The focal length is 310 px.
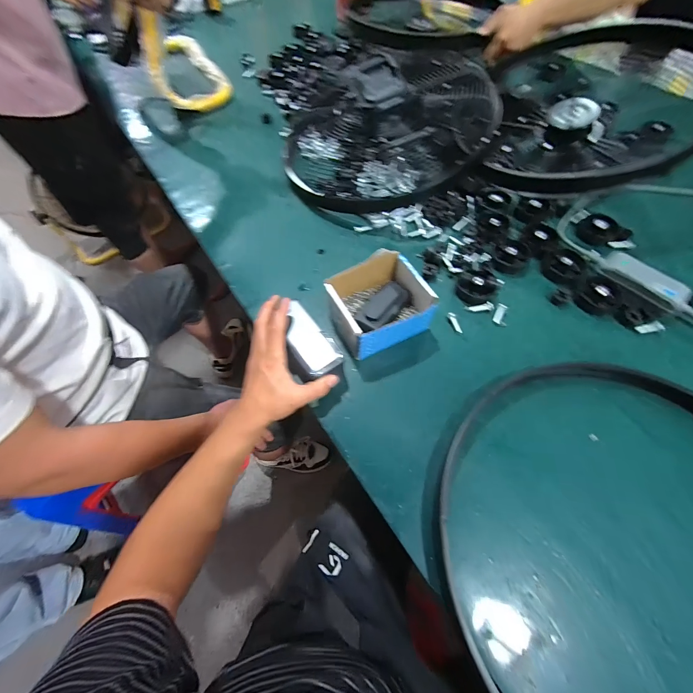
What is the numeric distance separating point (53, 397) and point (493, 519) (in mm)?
620

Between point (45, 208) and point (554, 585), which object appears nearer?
point (554, 585)

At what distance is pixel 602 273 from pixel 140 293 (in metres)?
0.942

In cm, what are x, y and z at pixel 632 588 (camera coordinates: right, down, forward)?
(30.3, 25.6, 33.0)

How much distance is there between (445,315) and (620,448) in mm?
284

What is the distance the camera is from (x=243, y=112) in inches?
32.09

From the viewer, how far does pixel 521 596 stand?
33.0 centimetres

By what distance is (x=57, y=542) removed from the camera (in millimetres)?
895

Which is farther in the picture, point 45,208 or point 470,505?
point 45,208

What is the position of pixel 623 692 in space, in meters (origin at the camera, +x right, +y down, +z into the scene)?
(0.263, 0.327, 0.295)

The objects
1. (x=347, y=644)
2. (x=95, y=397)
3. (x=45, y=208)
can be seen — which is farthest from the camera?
(x=45, y=208)

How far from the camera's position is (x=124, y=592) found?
29.7 centimetres

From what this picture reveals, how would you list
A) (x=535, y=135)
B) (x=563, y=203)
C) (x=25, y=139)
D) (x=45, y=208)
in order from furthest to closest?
(x=45, y=208), (x=25, y=139), (x=535, y=135), (x=563, y=203)

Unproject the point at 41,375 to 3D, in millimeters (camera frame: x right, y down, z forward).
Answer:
(-416, 39, 424)

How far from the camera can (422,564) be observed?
345mm

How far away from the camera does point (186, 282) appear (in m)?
0.831

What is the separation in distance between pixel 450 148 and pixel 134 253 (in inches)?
42.33

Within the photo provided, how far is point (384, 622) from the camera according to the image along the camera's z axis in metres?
0.419

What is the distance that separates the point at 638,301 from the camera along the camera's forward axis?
0.487 meters

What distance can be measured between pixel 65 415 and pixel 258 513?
2.337 feet

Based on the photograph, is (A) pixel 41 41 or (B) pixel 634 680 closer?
(B) pixel 634 680

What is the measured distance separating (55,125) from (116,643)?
1.148 metres

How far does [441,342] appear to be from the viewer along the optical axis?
48.1 cm
